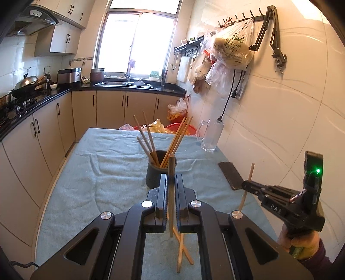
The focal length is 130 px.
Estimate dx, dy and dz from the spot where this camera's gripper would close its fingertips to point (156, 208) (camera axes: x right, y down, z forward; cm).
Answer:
(-1.0, 0.6, -5.3)

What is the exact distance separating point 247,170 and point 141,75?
1.959m

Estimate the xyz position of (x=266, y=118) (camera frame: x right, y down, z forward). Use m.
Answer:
(0.454, -0.122, 0.508)

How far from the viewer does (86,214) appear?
25.2cm

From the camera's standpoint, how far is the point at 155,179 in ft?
1.191

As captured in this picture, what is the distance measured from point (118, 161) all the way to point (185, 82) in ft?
4.743

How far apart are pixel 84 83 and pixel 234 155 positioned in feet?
6.373

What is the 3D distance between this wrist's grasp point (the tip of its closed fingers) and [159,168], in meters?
0.214

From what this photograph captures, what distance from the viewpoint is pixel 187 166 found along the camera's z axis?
0.521 metres

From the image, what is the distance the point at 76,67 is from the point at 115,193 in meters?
2.153

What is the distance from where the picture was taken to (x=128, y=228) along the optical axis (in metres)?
0.056

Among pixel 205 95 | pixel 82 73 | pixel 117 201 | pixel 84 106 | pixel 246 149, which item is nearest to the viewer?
pixel 117 201

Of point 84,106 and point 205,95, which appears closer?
point 205,95

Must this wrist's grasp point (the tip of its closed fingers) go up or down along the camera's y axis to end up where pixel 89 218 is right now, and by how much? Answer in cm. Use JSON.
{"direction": "down", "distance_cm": 15.4}

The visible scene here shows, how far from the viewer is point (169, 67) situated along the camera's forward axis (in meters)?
1.776

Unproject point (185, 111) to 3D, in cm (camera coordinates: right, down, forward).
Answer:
(15.8, -35.6, 144.2)

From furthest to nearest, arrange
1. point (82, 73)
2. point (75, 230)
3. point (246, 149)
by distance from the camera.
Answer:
point (82, 73), point (246, 149), point (75, 230)

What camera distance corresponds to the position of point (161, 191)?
0.092 metres

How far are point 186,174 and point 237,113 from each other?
500 mm

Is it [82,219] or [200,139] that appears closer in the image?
[82,219]

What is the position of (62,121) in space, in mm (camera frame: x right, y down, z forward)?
(-1222, -249, 1109)

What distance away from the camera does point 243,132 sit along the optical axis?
664mm

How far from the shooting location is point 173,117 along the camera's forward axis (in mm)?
1432

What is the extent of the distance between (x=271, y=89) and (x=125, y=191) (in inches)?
29.02

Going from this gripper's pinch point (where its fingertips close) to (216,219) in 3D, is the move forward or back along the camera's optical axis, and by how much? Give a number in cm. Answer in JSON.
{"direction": "back", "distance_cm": 6.7}

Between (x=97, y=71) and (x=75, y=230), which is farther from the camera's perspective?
(x=97, y=71)

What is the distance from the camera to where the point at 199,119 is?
1201 millimetres
